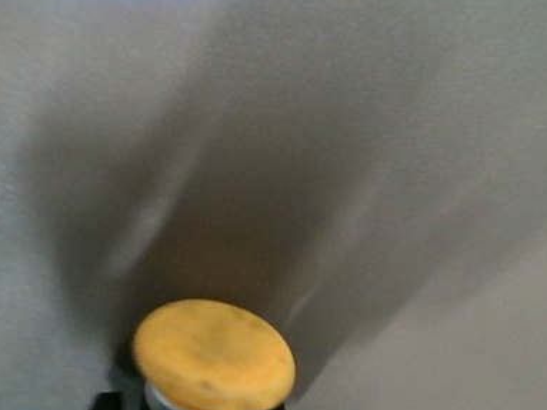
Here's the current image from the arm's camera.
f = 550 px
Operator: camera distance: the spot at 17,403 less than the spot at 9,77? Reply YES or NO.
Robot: NO
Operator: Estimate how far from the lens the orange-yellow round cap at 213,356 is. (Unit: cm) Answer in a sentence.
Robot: The depth of the orange-yellow round cap at 213,356 is 12.4 centimeters.
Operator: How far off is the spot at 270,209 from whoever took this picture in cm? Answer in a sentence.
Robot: The spot at 270,209 is at a depth of 13.6 centimeters.
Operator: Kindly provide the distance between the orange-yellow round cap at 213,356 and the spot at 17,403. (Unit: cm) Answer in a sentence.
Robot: A string stretched from the orange-yellow round cap at 213,356 to the spot at 17,403 would measure 7.0 centimeters.
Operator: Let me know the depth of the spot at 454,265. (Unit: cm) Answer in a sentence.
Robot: The estimated depth of the spot at 454,265 from the camera is 15.0 centimeters.
